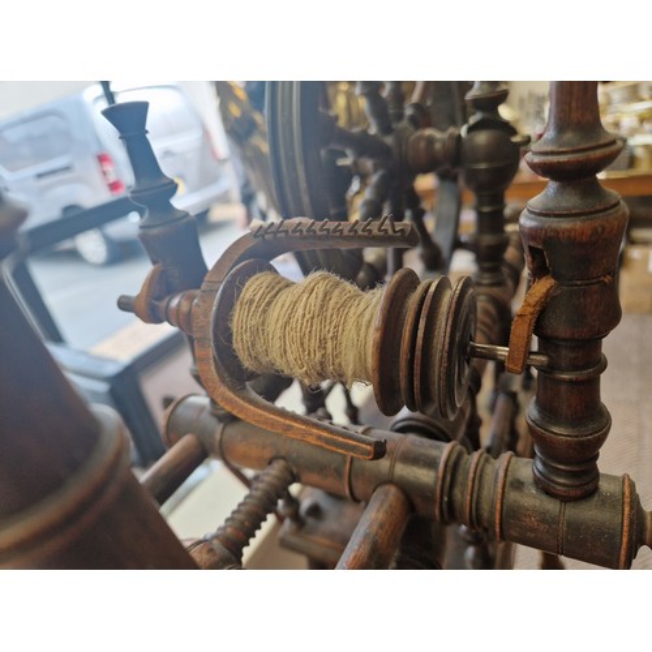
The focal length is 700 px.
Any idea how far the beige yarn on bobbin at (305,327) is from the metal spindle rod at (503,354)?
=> approx. 9.9 centimeters
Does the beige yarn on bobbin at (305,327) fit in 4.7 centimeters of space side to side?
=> no
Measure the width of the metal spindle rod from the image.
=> approx. 0.7 centimeters
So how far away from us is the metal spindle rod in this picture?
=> approx. 34.2 centimeters
